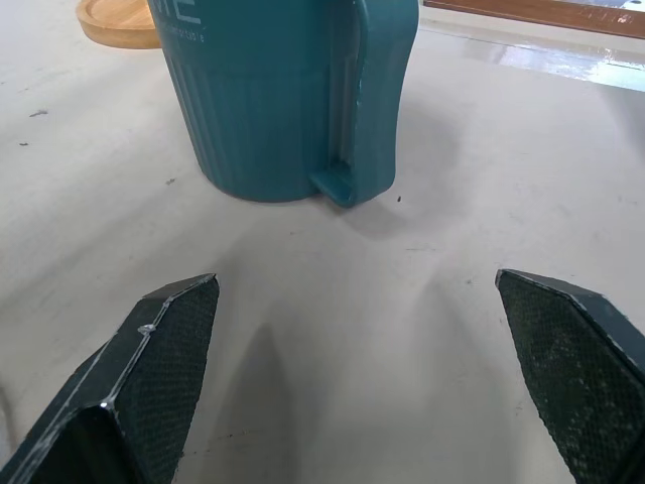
The distance separating the point at (258, 107) and the mug seen at (286, 95) is roughly 10 mm.
The point at (26, 148) is farther from the camera than the mug seen at (286, 95) by 58 mm.
The distance from the camera to the point at (360, 353) is 114 mm.
